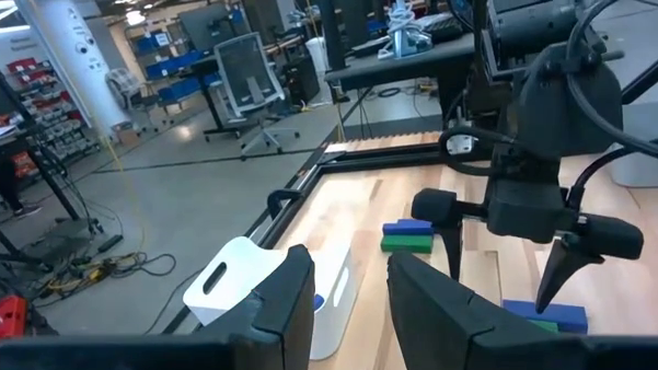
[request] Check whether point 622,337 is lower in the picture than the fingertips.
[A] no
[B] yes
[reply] B
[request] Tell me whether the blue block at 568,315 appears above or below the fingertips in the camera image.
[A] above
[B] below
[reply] B
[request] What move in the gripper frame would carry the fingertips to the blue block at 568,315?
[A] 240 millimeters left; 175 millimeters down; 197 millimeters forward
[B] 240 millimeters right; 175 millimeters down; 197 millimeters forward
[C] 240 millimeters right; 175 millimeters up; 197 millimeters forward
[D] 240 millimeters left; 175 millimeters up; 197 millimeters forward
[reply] B
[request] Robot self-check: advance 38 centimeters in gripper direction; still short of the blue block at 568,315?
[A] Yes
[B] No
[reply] B
